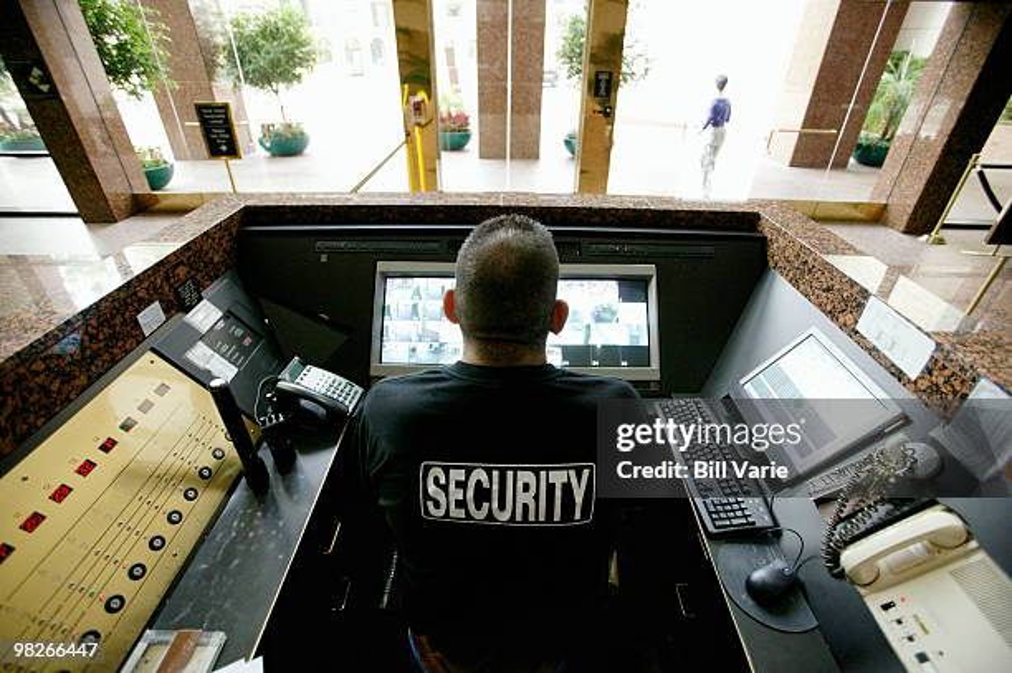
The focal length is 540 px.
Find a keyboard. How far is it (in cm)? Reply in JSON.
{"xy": [721, 490], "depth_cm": 118.4}
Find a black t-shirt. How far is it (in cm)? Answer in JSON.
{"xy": [490, 498], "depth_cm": 89.2}
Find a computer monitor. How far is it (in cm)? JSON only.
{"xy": [577, 348], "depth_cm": 150.5}
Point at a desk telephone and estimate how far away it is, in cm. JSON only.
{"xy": [315, 392], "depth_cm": 125.2}
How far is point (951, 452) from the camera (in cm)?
90.9
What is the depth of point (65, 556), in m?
0.86
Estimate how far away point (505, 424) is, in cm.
88.3
